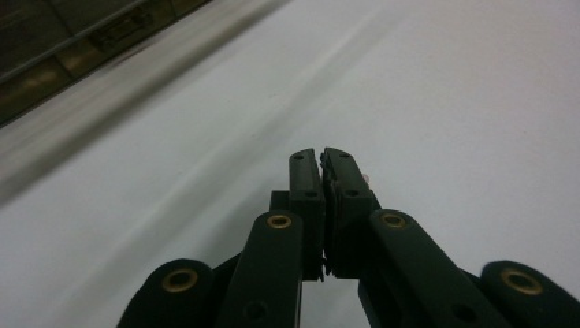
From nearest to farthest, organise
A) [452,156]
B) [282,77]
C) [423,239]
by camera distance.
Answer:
[423,239]
[452,156]
[282,77]

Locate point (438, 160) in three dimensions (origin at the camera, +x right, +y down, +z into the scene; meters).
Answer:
(0.077, -0.002, 0.154)

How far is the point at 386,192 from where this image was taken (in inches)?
5.70

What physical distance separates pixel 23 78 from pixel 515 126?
262 mm

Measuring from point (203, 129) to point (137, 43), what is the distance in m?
0.080

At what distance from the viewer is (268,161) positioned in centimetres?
15.1

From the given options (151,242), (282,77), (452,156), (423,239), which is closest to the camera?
(423,239)

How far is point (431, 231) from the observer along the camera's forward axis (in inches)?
5.36

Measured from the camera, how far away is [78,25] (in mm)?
152

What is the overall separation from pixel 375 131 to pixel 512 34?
0.133 metres

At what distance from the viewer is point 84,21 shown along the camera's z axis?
6.00 inches

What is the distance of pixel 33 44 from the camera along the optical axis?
0.142m

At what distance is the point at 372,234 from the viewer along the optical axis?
70 millimetres

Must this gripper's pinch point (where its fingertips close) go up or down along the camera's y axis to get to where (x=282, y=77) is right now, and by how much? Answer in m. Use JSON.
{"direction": "up", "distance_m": 0.059}

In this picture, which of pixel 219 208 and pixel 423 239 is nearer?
pixel 423 239

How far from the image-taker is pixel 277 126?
0.161 meters

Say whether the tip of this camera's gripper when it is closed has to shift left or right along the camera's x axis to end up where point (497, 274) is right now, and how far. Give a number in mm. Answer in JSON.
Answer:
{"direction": "right", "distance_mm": 31}

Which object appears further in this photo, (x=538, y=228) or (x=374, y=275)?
(x=538, y=228)

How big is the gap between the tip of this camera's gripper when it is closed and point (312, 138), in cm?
4.9

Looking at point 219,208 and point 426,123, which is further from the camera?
point 426,123

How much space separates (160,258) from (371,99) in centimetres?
13.6

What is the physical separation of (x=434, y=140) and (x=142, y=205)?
151 millimetres

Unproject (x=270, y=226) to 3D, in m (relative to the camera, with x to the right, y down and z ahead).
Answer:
(-0.005, 0.015, 0.072)

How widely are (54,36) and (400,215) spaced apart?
179mm

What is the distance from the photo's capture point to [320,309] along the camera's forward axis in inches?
4.71

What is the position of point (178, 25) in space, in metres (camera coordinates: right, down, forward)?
(-0.074, -0.092, 0.195)

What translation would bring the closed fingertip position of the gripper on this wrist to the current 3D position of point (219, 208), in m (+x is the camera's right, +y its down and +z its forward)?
(-0.042, 0.013, 0.025)
